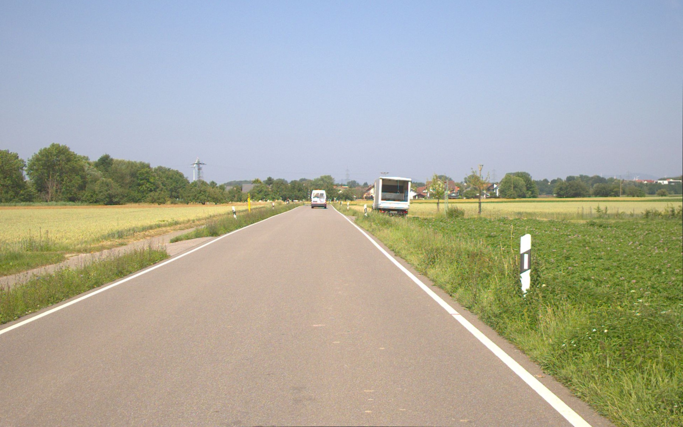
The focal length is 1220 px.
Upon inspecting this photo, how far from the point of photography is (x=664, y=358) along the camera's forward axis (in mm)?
9064

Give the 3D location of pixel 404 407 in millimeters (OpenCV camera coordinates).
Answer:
(469, 1418, 8794)

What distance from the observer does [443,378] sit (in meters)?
10.2

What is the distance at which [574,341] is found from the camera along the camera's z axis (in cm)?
1089

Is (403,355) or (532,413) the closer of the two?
(532,413)

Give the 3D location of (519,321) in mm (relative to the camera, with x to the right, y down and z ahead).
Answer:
(1950, 1201, 13145)

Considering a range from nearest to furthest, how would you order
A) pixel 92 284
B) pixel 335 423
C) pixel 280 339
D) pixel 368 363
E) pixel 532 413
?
pixel 335 423, pixel 532 413, pixel 368 363, pixel 280 339, pixel 92 284

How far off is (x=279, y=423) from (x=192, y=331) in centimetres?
584

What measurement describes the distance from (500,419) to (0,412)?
11.7ft

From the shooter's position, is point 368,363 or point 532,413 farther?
point 368,363

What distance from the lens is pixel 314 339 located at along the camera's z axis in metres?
12.7

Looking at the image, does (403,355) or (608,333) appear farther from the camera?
(403,355)

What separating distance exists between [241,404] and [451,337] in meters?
4.59

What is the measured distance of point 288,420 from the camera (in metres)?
8.30

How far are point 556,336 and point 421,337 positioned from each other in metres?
1.99

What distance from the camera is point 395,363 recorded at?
36.4 feet

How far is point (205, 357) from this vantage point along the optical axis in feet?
37.8

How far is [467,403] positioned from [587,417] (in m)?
0.94

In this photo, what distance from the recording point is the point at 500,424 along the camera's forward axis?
326 inches

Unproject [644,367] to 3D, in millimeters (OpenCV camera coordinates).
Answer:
(2238, 1150, 8952)

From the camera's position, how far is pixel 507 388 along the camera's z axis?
9756 millimetres

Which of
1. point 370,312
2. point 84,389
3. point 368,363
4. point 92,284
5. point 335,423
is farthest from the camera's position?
point 92,284

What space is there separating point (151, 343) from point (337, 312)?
11.8ft
